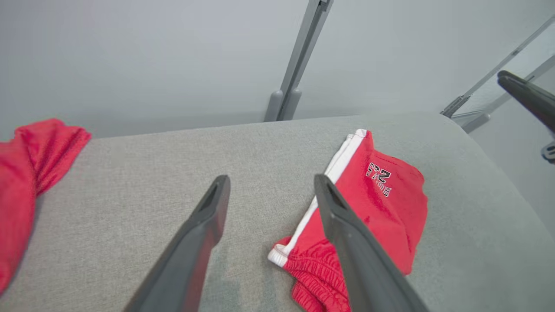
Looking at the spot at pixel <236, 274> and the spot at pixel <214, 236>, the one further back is the spot at pixel <236, 274>.
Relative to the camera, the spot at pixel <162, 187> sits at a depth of 27.7 centimetres.
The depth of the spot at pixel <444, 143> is 51.0 centimetres.
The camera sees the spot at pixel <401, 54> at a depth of 69.2 centimetres.
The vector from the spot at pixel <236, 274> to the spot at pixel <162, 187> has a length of 14.4 centimetres.
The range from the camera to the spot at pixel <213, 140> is 35.0 centimetres.
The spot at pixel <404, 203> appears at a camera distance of 32.1 centimetres.
